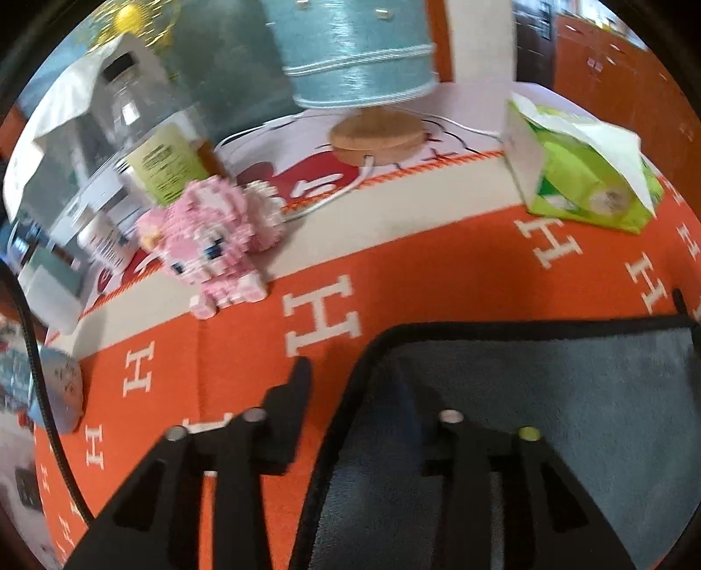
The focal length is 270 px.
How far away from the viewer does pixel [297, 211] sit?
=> Roughly 8.6 in
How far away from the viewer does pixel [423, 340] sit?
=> Roughly 5.3 in
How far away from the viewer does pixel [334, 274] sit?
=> Roughly 7.0 in
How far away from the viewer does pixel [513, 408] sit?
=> Roughly 4.2 in
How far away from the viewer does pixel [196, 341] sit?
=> Roughly 6.9 in
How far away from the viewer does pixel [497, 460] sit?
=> Roughly 2.5 in
